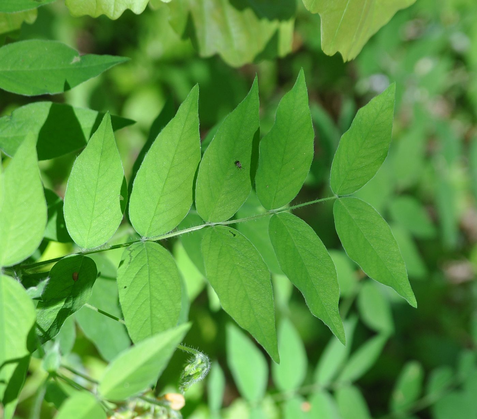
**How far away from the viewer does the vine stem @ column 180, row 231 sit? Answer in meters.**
Approx. 0.178 meters.

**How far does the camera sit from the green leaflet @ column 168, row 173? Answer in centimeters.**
Approx. 17.1 centimeters.

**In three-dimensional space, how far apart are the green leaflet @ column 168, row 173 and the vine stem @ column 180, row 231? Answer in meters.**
Approx. 0.017 meters.

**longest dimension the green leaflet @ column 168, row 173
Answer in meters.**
Approx. 0.041 meters.

